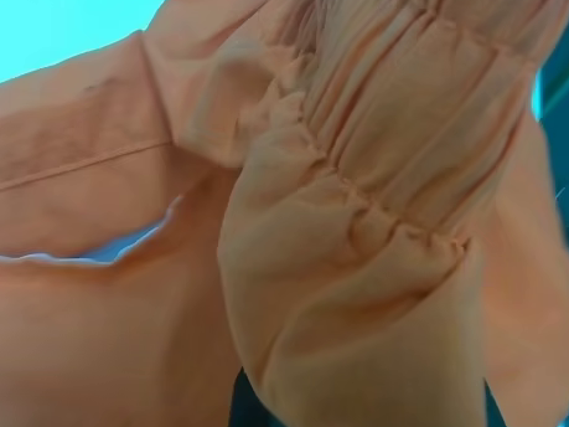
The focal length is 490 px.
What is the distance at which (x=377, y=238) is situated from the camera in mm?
63

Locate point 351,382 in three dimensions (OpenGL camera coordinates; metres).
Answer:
(0.008, -0.021, -0.061)

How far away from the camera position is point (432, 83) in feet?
0.21

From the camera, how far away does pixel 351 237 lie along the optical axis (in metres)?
0.06

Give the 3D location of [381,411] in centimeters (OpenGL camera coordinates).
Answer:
(1.2, -2.4, -5.9)

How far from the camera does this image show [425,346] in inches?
2.37

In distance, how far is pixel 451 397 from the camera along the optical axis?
0.193ft

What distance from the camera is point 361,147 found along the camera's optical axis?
66mm

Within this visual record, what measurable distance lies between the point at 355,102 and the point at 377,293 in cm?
2.6

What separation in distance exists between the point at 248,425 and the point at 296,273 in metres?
0.02

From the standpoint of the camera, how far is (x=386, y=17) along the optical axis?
6.9cm

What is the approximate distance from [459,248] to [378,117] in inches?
0.79

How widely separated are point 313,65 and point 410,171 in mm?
29

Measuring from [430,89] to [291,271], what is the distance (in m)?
0.03

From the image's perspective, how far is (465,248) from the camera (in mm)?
63

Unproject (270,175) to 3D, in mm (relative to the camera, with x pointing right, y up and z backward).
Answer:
(-2, 5, -70)

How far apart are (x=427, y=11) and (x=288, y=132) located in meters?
0.03

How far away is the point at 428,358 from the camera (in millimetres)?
60
